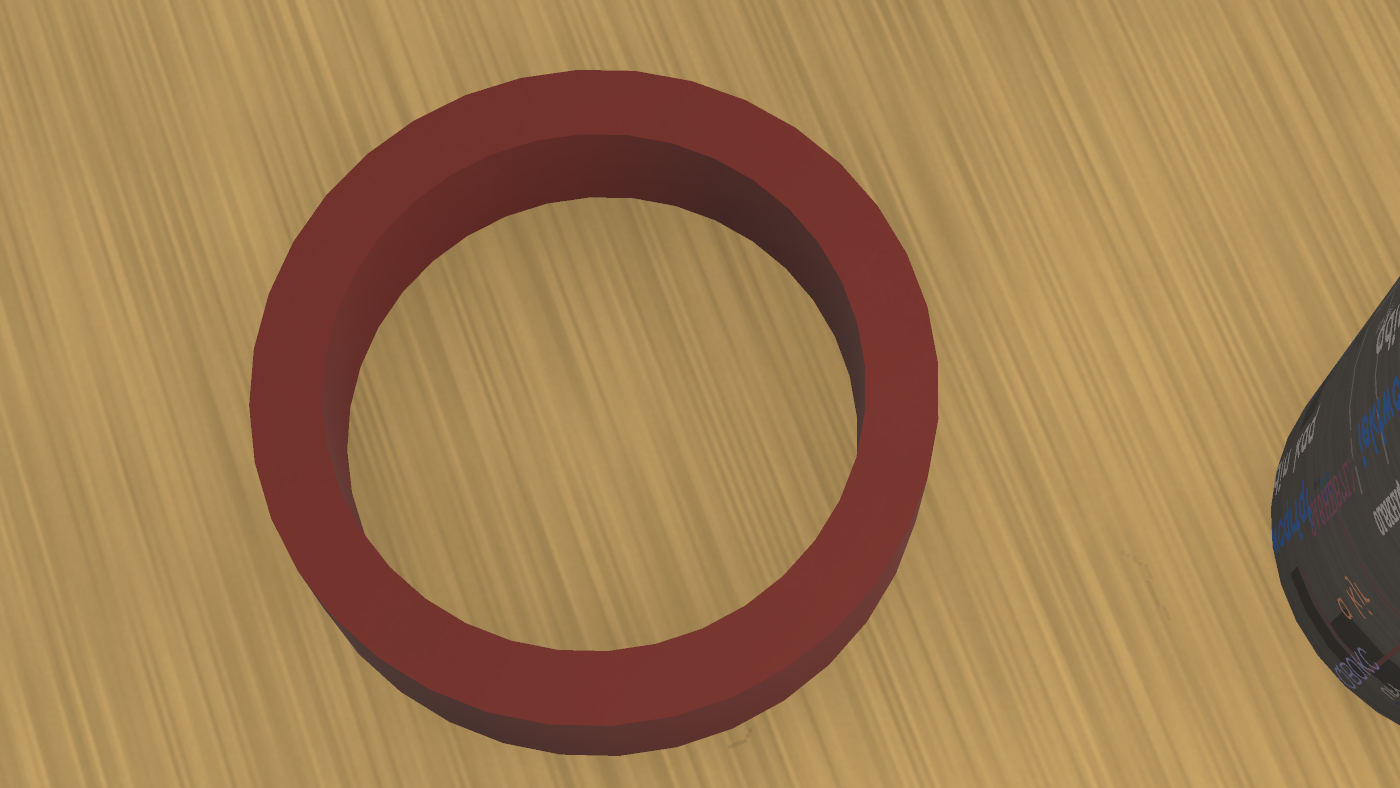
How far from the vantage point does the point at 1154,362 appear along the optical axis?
14.78 inches

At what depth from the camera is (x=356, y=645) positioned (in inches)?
13.84

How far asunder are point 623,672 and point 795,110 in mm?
99

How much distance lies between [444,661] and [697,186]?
0.272ft

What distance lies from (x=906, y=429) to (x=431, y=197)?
77mm

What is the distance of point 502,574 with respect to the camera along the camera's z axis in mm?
367

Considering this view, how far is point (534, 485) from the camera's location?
0.371 metres

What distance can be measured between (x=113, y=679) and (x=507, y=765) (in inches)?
2.31

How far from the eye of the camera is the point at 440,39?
393mm

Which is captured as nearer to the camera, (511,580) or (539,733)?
(539,733)

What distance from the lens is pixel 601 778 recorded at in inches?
14.07

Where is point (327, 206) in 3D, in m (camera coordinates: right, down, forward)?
(-0.053, -0.027, 0.359)

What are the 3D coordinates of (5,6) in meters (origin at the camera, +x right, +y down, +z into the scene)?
(-0.110, -0.061, 0.396)

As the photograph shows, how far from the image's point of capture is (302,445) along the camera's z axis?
13.69 inches

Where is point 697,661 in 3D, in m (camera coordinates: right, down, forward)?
(0.000, 0.036, 0.338)

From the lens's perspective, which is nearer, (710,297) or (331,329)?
(331,329)

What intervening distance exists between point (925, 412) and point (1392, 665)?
71 millimetres

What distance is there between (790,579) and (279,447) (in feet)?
0.240

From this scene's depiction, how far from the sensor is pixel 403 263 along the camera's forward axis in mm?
372

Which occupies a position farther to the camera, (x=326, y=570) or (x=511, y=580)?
(x=511, y=580)

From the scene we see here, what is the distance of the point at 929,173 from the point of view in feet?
1.263
